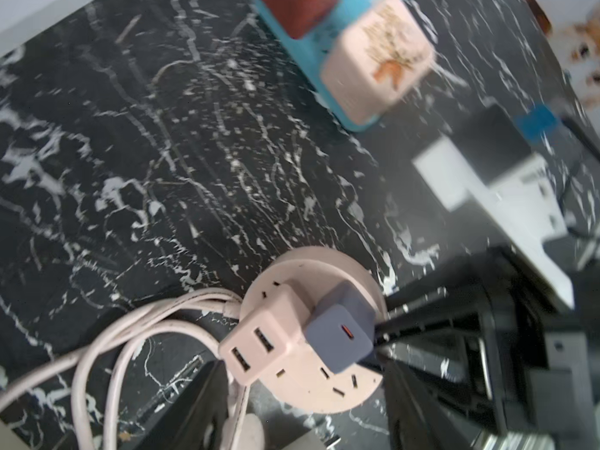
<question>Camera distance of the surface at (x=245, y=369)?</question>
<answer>The camera is 15.7 cm from the surface at (x=245, y=369).</answer>
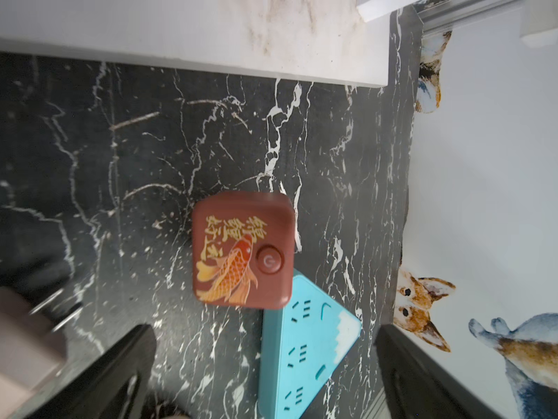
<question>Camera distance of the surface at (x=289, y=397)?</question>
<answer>The camera is 21.3 cm from the surface at (x=289, y=397).</answer>
